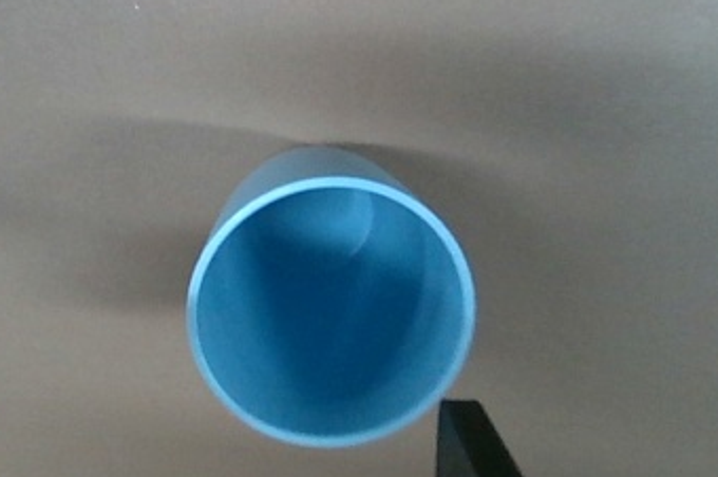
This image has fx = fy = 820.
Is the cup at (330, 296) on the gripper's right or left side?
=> Right
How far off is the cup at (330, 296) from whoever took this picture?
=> 32.4 centimeters
